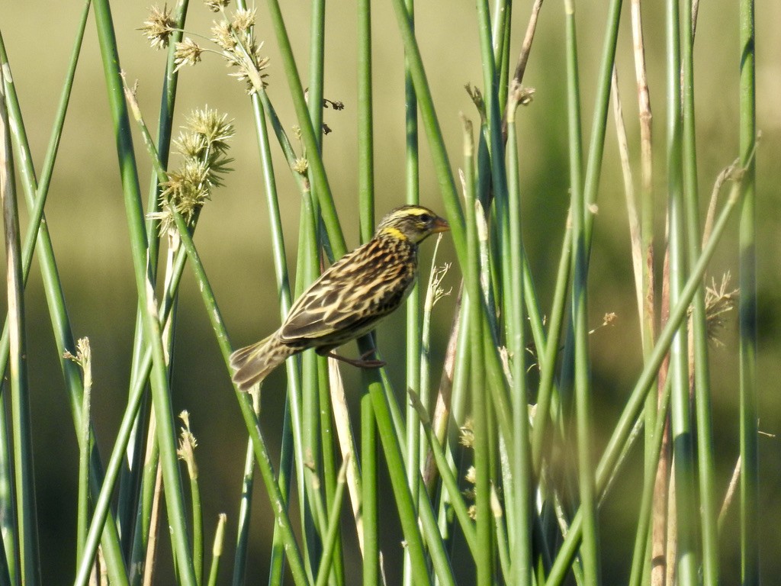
range the fluffy seed cluster at 196,166 to the bird at 346,297 (cm)	13
range the spot at 271,356 to the spot at 316,401 (cm)	7
depth order the fluffy seed cluster at 196,166 vs the bird at 346,297 - farther	bird
